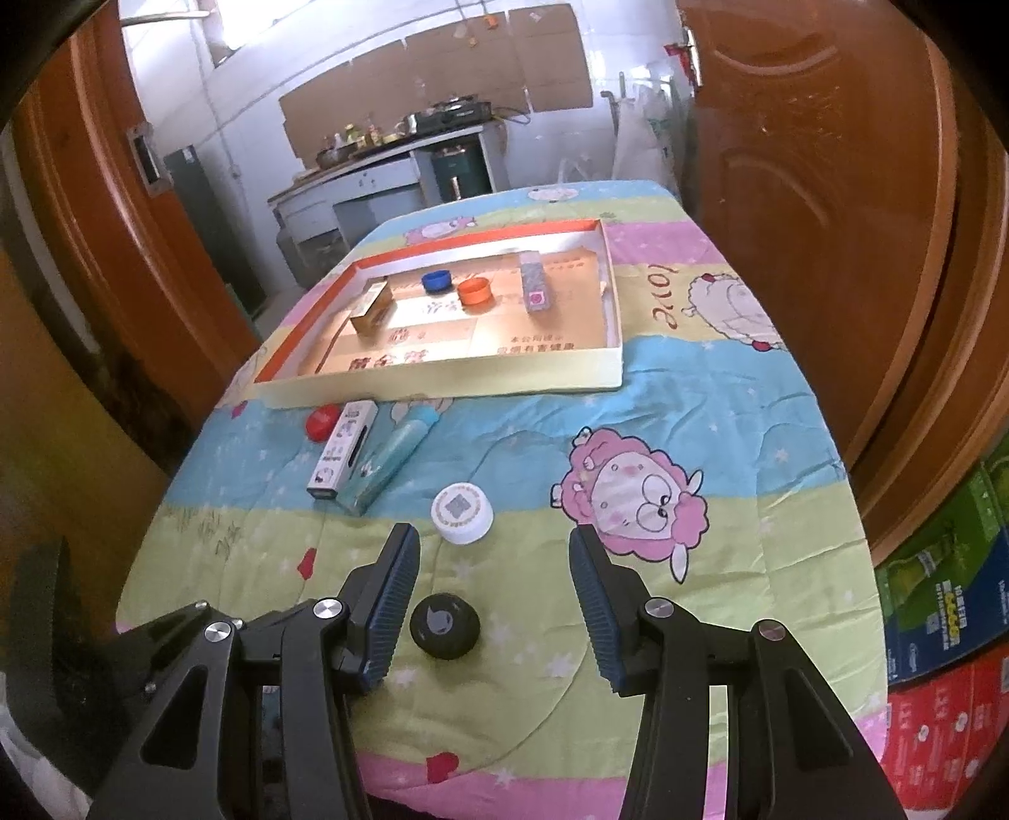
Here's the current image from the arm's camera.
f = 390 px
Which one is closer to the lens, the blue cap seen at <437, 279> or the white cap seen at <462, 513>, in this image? white cap
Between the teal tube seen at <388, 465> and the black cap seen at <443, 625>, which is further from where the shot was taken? teal tube
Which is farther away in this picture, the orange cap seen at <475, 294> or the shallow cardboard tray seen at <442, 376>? orange cap
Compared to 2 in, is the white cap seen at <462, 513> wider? no
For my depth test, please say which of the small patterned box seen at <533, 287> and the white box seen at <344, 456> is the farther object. small patterned box
